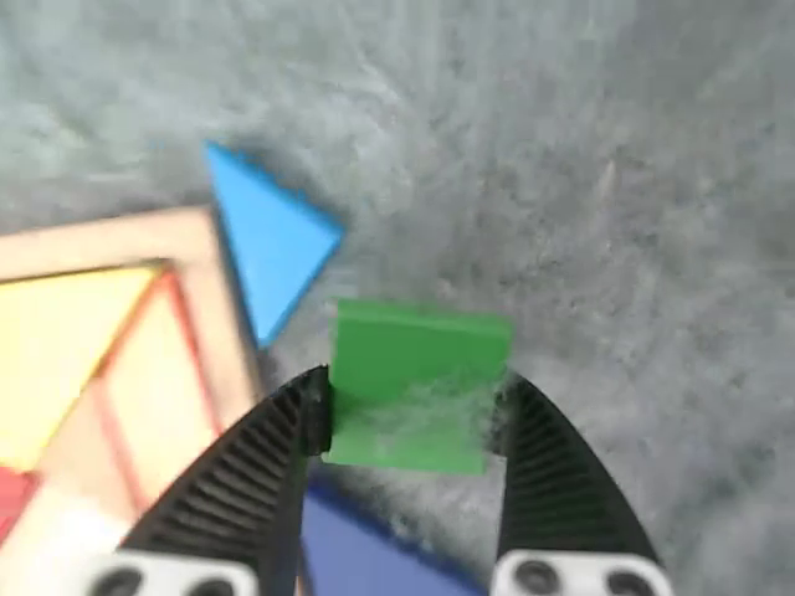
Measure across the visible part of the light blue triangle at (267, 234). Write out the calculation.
Physical span: about 2.5 cm
Edge pixels: (229, 246), (329, 216)
Span in pixels = sqrt((329 - 229)^2 + (246 - 216)^2) = 104 px
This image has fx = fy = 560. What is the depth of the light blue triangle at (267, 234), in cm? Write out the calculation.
Depth = focal length * physical span / span in pixels = 560 * 2.5 / 104 = 13.5 cm
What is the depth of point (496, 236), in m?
0.139
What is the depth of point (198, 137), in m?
0.135
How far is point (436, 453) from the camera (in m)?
0.127
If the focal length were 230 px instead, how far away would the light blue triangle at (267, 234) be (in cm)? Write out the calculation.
Depth = focal length * physical span / span in pixels = 230 * 2.5 / 104 = 5.5 cm
